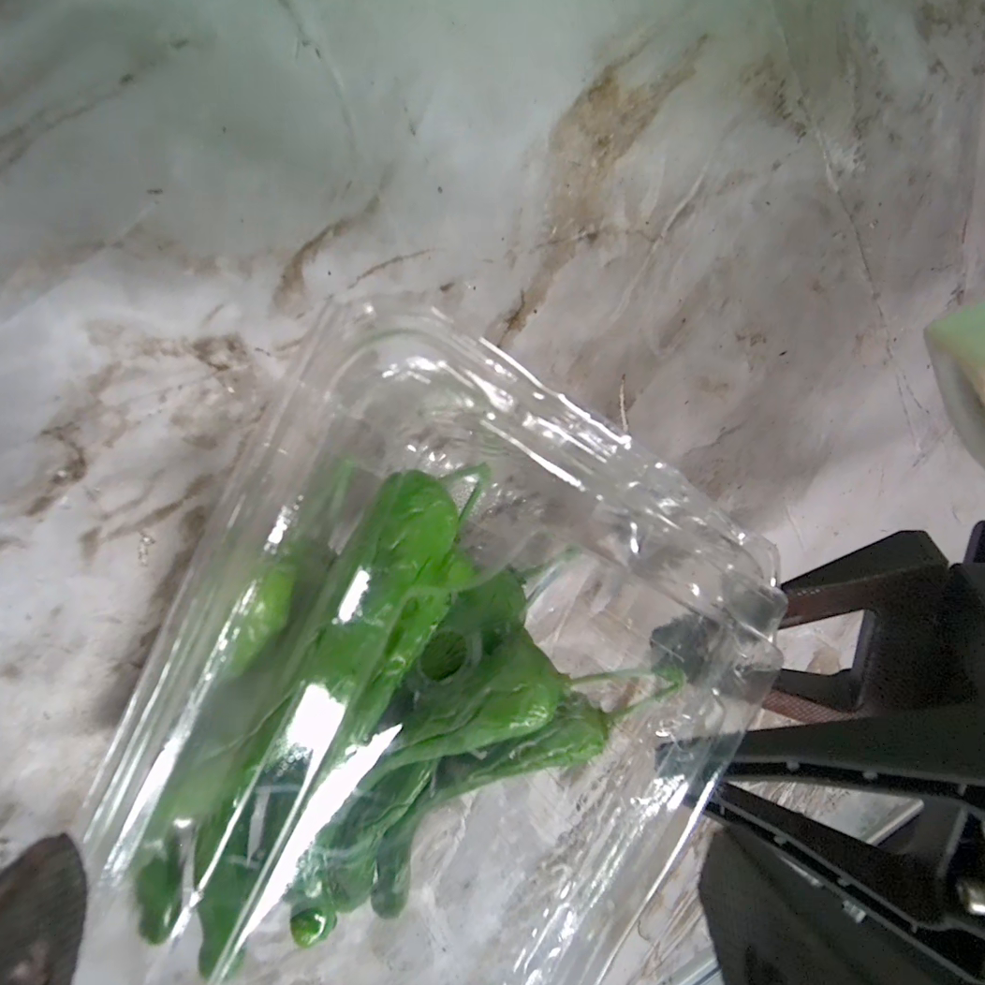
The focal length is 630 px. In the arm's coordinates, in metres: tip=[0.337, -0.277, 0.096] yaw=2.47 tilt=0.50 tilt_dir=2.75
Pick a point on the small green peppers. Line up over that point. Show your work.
Small green peppers: pixel (383, 624)
Going straight down, the gripper lands at: (305, 702)
Error right in the image ≈ 0.017 m
Error up in the image ≈ 0.014 m
Image right, in the arm's axes = (cos(yaw), sin(yaw)) = (cos(2.47), sin(2.47)) = (-0.783, 0.622)
Image up, in the arm's axes = (-sin(yaw), cos(yaw)) = (-0.622, -0.783)
Move = error right × image right + error up × image up = 0.017 × (-0.783, 0.622) + 0.014 × (-0.622, -0.783) = (-0.022, 0.000) m
New position = tip + move = (0.337, -0.277) + (-0.022, 0.000) = (0.315, -0.277) m
Distance to move = √((-0.022)² + 0.000²) = 0.022 m
Lined up before moving (within 0.02 m)? 0.022 ≥ 0.02, so no
